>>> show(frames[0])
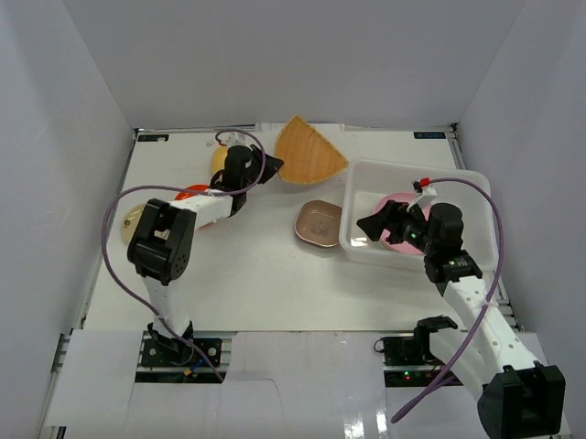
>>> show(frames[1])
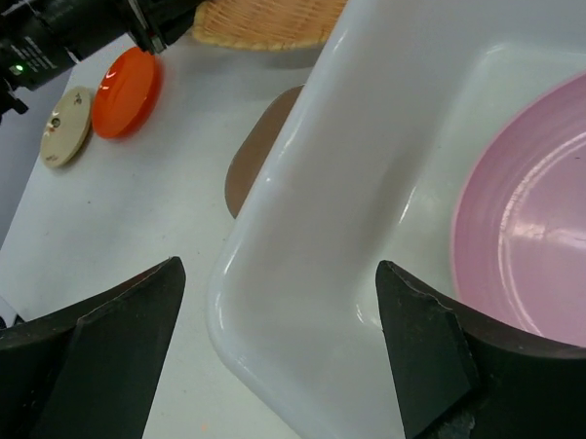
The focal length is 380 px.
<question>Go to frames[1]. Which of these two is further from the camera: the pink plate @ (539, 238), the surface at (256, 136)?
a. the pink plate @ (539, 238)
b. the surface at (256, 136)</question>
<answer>b.</answer>
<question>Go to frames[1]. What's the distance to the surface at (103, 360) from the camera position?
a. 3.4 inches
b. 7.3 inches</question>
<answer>a.</answer>
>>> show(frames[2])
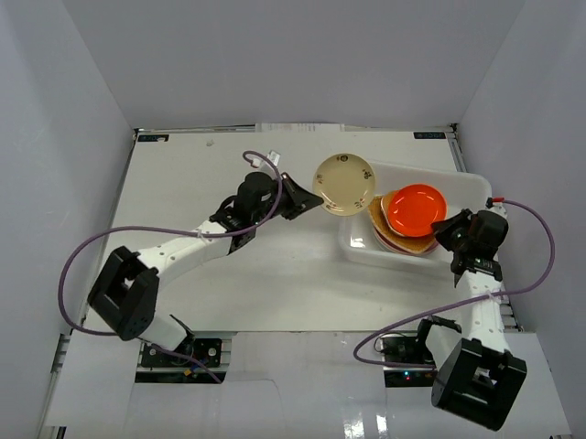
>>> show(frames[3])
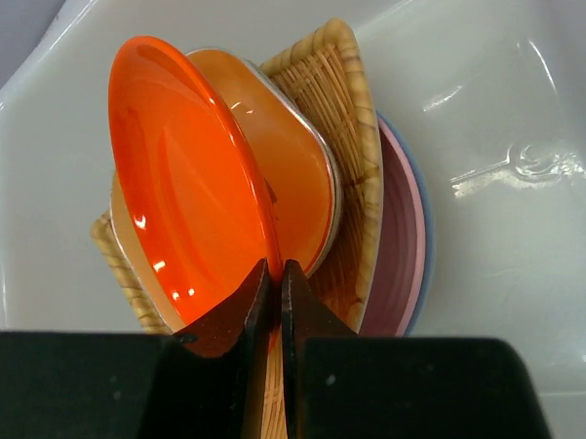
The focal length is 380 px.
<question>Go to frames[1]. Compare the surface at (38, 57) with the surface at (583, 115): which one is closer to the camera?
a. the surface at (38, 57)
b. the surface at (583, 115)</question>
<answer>b.</answer>
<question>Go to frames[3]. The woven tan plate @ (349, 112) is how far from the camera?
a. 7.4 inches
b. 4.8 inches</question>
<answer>a.</answer>
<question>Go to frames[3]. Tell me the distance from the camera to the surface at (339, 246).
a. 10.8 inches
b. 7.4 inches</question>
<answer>b.</answer>
